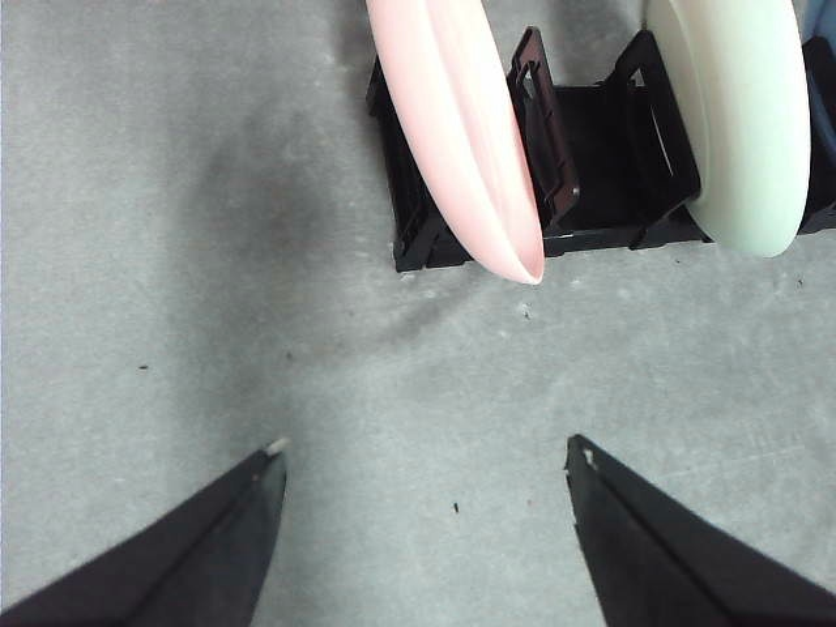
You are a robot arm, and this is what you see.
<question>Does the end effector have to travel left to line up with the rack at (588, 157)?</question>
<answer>No.</answer>
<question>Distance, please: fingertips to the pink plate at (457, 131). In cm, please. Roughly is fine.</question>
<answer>roughly 13 cm</answer>
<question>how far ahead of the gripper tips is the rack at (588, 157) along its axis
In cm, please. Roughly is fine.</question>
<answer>The rack at (588, 157) is 31 cm ahead.</answer>
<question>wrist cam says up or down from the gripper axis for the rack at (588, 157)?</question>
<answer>Move up in the image.</answer>
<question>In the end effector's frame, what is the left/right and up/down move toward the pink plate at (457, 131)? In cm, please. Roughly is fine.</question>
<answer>It's 1 cm right and 6 cm up.</answer>
